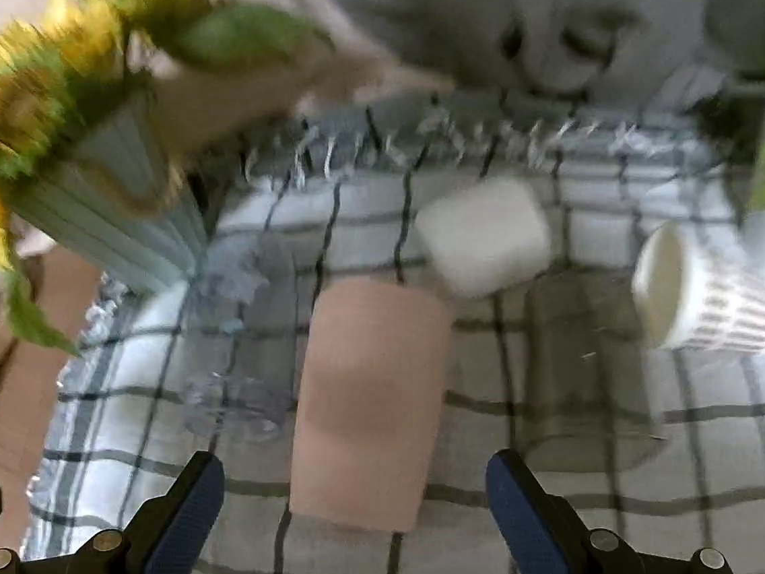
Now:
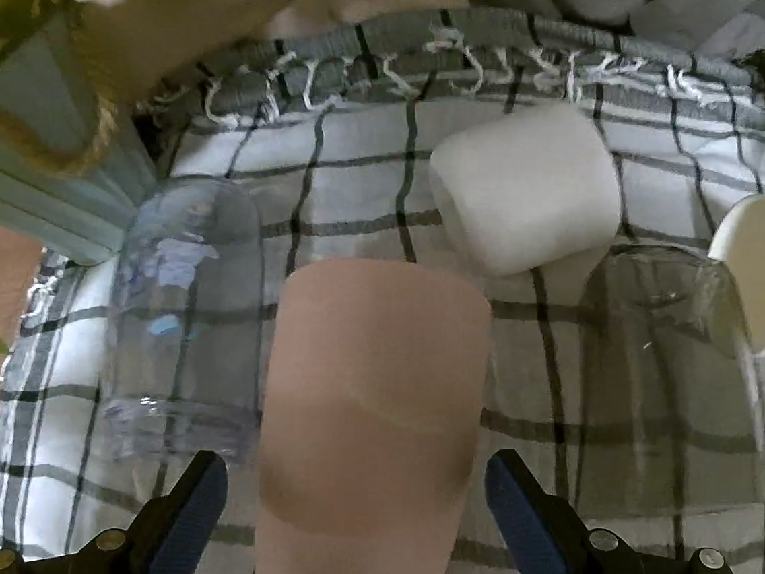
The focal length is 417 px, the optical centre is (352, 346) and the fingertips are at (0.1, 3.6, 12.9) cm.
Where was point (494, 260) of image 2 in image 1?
[463, 289]
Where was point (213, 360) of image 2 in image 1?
[259, 364]
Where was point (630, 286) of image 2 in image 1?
[554, 305]
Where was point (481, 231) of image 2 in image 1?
[454, 269]
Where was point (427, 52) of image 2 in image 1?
[421, 129]
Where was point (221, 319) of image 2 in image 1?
[267, 334]
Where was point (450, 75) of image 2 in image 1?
[439, 148]
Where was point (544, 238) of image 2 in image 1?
[499, 272]
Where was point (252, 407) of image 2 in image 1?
[288, 397]
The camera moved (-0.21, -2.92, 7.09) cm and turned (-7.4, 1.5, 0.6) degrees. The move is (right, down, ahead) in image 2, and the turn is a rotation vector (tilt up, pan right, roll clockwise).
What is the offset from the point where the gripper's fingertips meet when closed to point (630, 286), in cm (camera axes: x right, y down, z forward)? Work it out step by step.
In image 1: (554, 305)
Lens distortion: too large to triangulate
Estimated depth ≈ 15.6 cm
Right of the camera ≈ 12.5 cm
Down from the camera ≈ -2.7 cm
Offset = (right, down, depth) − fingertips = (12.5, -2.7, 15.6) − (0.1, 3.6, 12.9) = (12.4, -6.3, 2.7) cm
Would the fingertips close on that exact spot? no
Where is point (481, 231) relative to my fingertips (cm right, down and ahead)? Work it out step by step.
In image 1: (454, 269)
Lens distortion: too large to triangulate
Estimated depth ≈ 14.8 cm
Right of the camera ≈ 4.9 cm
Down from the camera ≈ -4.4 cm
Offset = (right, down, depth) − fingertips = (4.9, -4.4, 14.8) − (0.1, 3.6, 12.9) = (4.8, -8.0, 1.9) cm
Would the fingertips close on that exact spot? no
